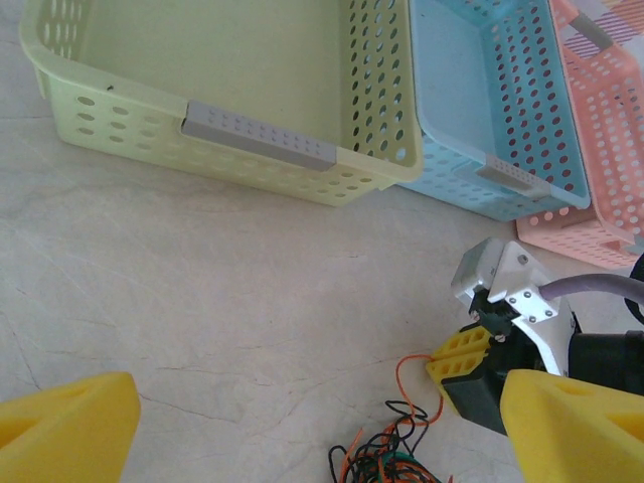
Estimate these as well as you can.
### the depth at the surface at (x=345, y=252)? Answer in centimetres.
30.2 cm

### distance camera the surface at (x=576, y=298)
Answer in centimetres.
44.5 cm

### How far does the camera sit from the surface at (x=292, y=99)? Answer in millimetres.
314 mm

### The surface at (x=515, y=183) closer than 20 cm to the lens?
no

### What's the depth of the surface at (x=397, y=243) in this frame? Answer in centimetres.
33.2 cm

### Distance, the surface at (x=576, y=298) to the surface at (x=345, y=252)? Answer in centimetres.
31.3 cm

